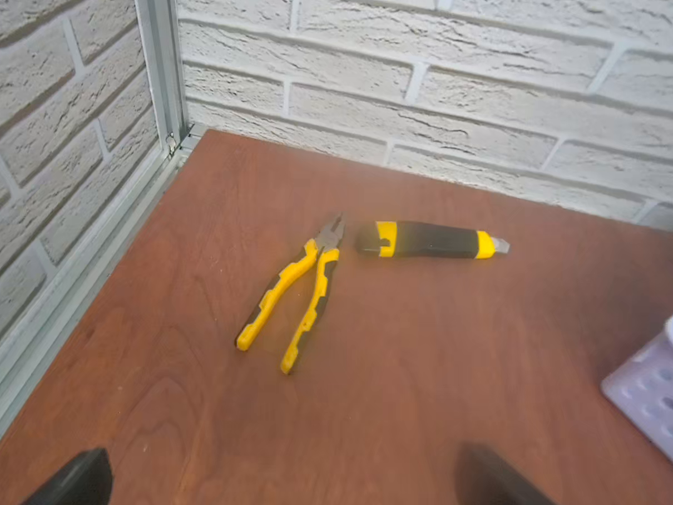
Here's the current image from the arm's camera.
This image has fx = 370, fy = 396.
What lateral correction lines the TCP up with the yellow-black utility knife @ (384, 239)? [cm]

9.6 cm to the right to line up with the yellow-black utility knife @ (384, 239).

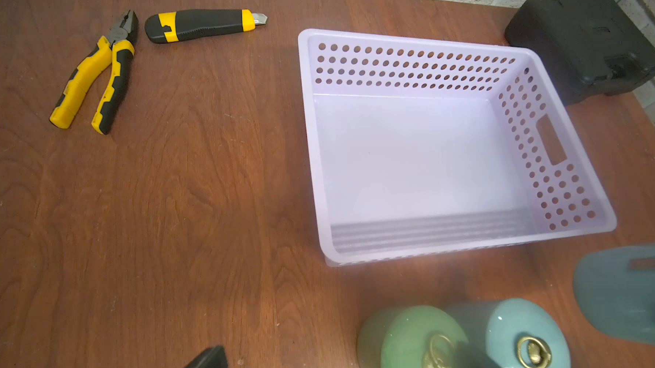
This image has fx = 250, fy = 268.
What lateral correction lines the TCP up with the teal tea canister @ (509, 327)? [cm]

13.9 cm to the right to line up with the teal tea canister @ (509, 327).

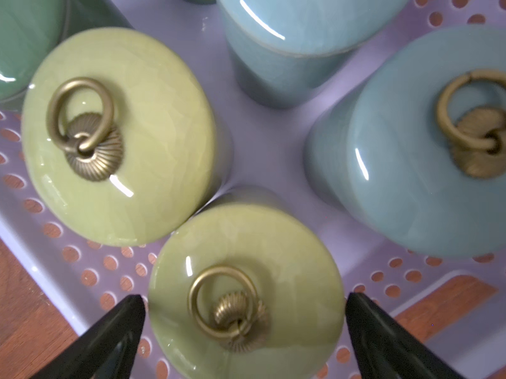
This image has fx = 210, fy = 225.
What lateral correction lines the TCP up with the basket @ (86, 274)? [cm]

8.0 cm to the left to line up with the basket @ (86, 274).

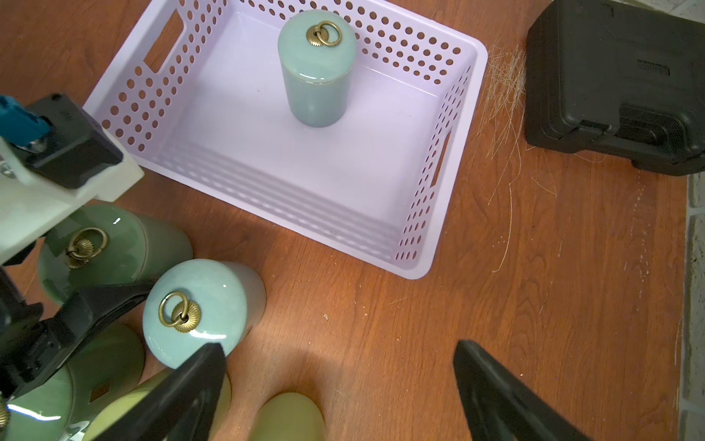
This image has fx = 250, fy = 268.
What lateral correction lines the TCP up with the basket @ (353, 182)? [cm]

1.3 cm to the right to line up with the basket @ (353, 182).

